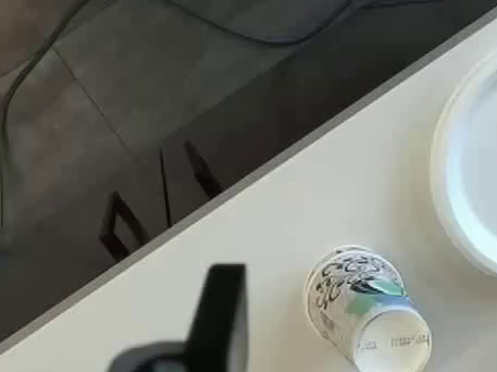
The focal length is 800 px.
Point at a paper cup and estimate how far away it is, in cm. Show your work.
Position in the image: (360, 308)
Endpoints: (338, 350), (402, 282)
Span in the image = √((402 - 338)² + (350 - 282)²) = 93 px
Physical span ≈ 7.4 cm
Depth = focal length × physical span / span in the image = 800 × 7.4 / 93 = 63.7 cm
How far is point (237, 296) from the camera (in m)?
0.14
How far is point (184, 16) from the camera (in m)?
1.51
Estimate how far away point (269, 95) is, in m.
1.56
